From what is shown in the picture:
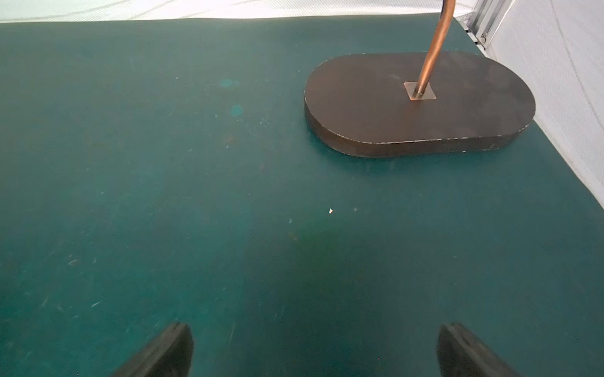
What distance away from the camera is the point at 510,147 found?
0.250 m

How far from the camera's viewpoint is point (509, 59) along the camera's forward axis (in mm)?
358

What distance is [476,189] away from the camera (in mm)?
222

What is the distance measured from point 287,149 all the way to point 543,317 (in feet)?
0.732

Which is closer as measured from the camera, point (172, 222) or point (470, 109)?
point (172, 222)

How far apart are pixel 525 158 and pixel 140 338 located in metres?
0.343

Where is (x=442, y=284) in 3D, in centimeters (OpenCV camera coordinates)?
(9.9, 6.3, 17.8)

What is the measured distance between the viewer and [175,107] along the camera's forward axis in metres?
0.272

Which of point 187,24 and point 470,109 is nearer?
point 470,109

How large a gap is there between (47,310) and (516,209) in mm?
350

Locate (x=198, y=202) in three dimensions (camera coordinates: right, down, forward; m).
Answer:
(-0.083, 0.011, 0.211)

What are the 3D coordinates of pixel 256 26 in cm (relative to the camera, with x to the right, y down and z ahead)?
(-6.3, -21.0, 36.5)

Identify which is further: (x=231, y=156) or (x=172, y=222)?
(x=231, y=156)

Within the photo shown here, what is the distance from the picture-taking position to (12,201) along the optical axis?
0.689 ft

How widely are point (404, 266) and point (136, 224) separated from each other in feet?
0.665

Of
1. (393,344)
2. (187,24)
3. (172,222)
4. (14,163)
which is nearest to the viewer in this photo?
(393,344)

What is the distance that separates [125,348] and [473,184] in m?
0.282

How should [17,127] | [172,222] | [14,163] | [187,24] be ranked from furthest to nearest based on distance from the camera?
[187,24]
[17,127]
[14,163]
[172,222]

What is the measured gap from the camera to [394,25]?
37.5 cm

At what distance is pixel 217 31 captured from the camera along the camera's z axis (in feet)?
1.168

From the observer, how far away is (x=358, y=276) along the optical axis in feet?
0.593

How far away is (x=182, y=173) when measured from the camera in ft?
0.745

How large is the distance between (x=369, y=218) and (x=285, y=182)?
7.5 centimetres
